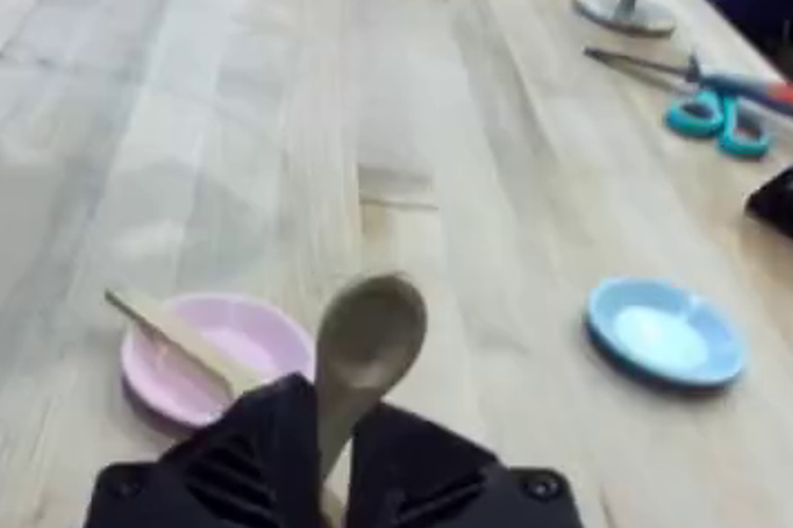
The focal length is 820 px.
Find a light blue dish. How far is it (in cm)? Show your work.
Pixel: (662, 330)
Opposite edges: (588, 302), (743, 364)
Size in pixels = √((743 − 588)² + (364 − 302)²) = 167 px
Physical size ≈ 7.8 cm
Distance = focal length × physical size ÷ size in pixels = 820 × 7.8 ÷ 167 = 38.3 cm
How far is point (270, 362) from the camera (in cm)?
34.3
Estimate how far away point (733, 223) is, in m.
0.516
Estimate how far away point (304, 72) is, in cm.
57.3
